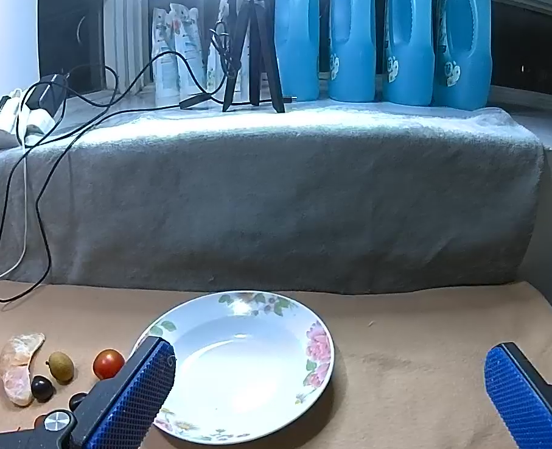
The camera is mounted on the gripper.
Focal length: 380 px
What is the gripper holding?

Nothing, its jaws are open

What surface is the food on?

The food is on a flat surface that looks like brown paper or cloth.

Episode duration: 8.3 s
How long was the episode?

8.3 s

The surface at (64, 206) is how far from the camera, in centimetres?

40.6

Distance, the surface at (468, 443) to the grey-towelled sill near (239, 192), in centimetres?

30.6

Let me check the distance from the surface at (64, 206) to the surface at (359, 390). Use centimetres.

38.4

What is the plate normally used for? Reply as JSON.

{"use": "serving or holding food"}

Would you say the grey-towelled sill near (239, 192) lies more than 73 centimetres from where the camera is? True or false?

False

